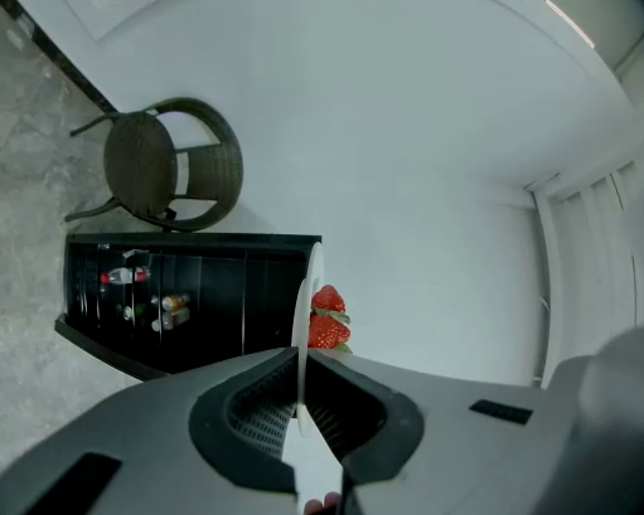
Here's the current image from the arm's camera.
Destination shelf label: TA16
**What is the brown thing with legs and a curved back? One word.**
Chair

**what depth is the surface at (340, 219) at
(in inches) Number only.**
40.1

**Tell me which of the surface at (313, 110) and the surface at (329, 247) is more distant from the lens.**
surface at (329, 247)

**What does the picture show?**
A gripper holds the edge of a thin white object beside red strawberries, with a black shelf unit holding bottles and a brown chair near a white wall.

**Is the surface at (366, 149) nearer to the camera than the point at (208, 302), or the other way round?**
point at (208, 302)

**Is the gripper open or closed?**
Closed on a thin white object

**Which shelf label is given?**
TA16

